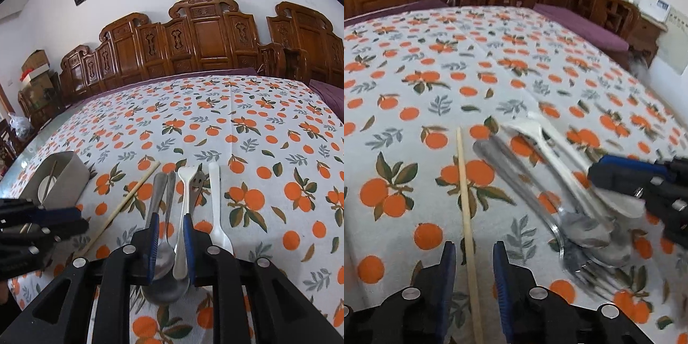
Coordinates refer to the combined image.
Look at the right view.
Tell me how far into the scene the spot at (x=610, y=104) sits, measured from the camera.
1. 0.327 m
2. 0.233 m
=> 1.
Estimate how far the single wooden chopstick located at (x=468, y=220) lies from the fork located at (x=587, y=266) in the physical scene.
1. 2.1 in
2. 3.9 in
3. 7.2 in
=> 2.
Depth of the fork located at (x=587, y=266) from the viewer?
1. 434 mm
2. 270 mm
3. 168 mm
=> 3.
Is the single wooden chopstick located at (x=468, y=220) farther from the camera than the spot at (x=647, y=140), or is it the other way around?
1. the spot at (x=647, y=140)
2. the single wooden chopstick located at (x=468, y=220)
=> 1.
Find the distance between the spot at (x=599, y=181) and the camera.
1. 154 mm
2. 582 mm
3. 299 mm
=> 1.
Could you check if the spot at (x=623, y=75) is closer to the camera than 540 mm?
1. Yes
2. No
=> 1.
